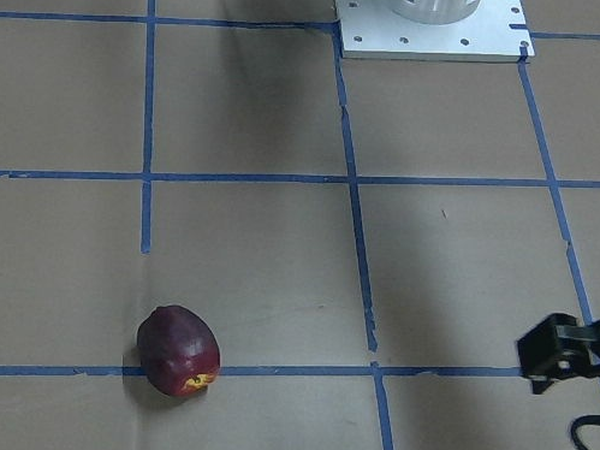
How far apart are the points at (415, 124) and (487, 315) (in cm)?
26.3
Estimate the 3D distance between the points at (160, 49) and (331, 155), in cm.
26.2
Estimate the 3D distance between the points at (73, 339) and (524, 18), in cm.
73.2
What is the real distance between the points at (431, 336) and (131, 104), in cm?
44.7
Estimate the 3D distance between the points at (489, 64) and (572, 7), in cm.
17.4
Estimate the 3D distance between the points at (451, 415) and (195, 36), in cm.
56.8
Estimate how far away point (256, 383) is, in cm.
85.1
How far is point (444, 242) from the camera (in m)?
0.943
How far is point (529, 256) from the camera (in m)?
0.941
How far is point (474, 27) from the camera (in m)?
1.095
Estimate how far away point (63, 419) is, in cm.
82.5
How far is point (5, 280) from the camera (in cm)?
89.8
